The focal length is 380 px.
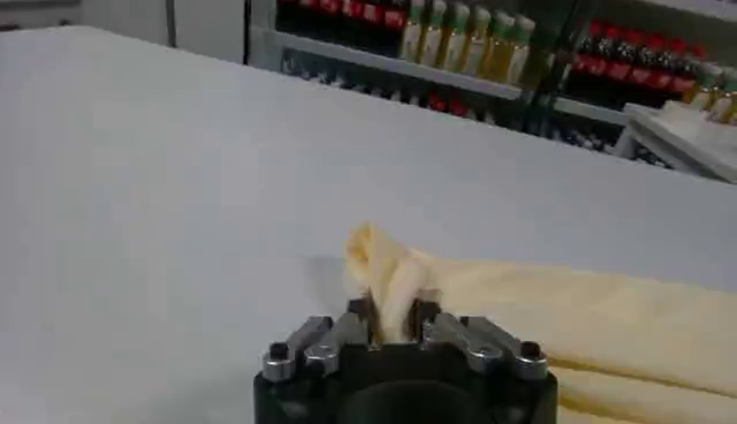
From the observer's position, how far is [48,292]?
0.706 feet

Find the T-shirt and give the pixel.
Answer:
(386, 277)

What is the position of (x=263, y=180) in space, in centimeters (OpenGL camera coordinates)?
(-9.5, 3.0, -34.8)

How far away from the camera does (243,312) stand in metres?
0.231

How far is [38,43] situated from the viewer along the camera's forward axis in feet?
1.664

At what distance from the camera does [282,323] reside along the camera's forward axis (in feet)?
0.760

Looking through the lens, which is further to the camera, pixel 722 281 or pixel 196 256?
pixel 722 281

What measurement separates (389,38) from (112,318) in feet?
4.110

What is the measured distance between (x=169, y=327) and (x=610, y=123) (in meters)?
1.633

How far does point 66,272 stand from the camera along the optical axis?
226mm

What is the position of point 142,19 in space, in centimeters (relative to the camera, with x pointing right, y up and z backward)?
(-111.5, 96.5, -187.4)

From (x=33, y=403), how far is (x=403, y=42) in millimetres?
1267

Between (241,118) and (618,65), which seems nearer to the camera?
(241,118)

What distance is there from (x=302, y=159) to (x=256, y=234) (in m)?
0.129

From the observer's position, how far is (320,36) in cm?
123.7

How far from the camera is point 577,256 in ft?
1.141

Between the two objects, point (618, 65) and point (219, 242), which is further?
point (618, 65)

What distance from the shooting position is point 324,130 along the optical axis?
0.461m
